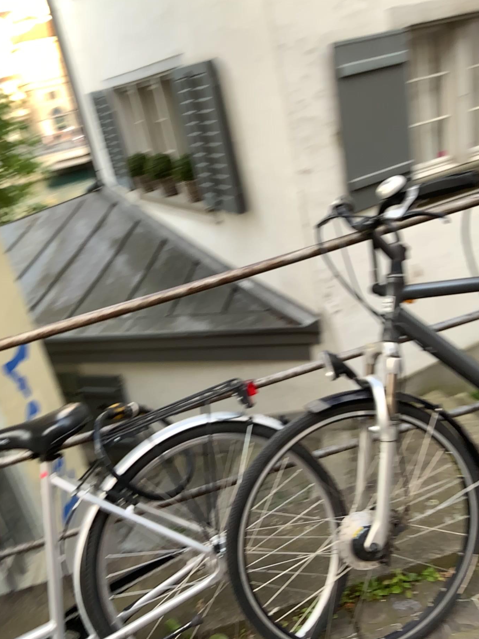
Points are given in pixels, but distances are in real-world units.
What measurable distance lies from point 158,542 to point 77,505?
0.22 meters

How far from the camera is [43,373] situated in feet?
12.7

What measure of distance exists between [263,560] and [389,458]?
1.86ft

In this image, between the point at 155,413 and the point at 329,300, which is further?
the point at 329,300

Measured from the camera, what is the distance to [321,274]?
432 centimetres

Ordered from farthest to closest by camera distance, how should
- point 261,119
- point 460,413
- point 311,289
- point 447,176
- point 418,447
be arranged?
1. point 311,289
2. point 261,119
3. point 418,447
4. point 460,413
5. point 447,176

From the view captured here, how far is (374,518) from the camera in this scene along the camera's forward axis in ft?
4.50

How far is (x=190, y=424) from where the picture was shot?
1.44m

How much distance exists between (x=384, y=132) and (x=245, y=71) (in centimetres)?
113

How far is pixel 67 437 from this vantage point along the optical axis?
1506 mm

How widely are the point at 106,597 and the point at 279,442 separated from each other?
0.58 m

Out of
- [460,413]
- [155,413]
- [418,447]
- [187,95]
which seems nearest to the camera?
[155,413]

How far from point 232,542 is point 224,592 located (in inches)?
16.1

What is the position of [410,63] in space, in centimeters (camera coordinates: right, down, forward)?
(131, -196, 428)

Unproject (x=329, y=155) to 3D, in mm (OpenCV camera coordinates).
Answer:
(659, -1196, 4101)

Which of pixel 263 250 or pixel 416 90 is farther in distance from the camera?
pixel 263 250

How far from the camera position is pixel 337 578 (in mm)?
1491

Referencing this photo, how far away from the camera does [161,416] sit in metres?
1.43

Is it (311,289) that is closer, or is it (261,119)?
(261,119)

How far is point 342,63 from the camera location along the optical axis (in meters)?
3.93

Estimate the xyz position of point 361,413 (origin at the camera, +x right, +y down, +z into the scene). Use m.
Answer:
(0.30, 0.23, 1.39)

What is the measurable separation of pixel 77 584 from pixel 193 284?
0.80 metres

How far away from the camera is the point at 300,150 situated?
13.2ft
